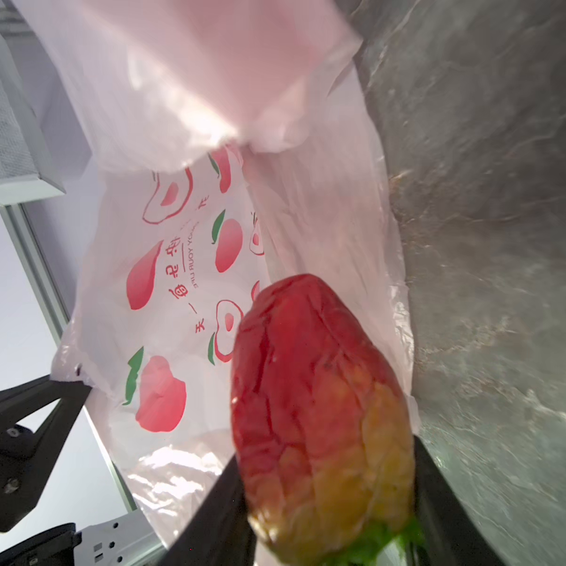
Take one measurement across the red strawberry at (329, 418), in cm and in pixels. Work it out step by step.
True size ≈ 4.2 cm
Endpoints: (232, 435), (407, 406)
Size in pixels = √((407 − 232)² + (435 − 406)²) = 177 px
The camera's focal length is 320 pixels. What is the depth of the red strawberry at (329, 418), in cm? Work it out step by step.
Distance from the camera = focal length × true size ÷ size in pixels = 320 × 4.2 ÷ 177 = 7.6 cm
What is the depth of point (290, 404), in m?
0.073
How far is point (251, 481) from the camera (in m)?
0.070
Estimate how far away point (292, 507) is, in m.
0.067
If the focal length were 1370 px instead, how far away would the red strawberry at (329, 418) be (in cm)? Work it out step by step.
Distance from the camera = focal length × true size ÷ size in pixels = 1370 × 4.2 ÷ 177 = 32.5 cm
